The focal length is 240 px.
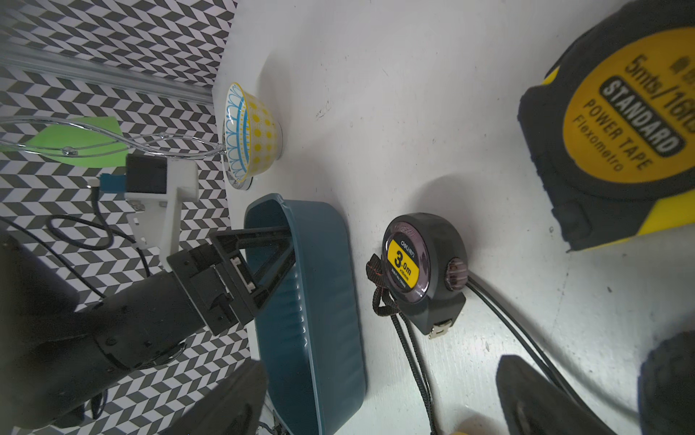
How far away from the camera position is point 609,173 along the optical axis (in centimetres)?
8.4

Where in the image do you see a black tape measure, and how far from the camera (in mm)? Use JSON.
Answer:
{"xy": [417, 263], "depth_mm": 140}

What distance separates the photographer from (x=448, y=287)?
0.436 ft

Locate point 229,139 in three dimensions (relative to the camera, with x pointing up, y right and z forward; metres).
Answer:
(0.117, -0.192, 0.356)

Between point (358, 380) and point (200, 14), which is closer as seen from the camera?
point (358, 380)

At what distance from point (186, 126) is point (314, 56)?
525 mm

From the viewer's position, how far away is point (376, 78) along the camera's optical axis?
201 millimetres

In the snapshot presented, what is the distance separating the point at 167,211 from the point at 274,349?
215mm

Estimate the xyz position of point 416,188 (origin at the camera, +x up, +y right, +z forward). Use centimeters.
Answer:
(2.5, 4.3, 18.3)

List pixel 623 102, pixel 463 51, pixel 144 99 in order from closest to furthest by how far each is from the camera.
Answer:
1. pixel 623 102
2. pixel 463 51
3. pixel 144 99

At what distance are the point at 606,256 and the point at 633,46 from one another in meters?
0.079

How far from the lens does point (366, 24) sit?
204 mm

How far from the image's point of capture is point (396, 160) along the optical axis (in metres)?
0.194

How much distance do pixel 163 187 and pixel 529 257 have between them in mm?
269

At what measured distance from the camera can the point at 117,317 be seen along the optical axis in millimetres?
179

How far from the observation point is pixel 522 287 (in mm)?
137

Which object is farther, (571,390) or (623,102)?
(571,390)

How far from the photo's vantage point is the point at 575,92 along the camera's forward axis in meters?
0.089
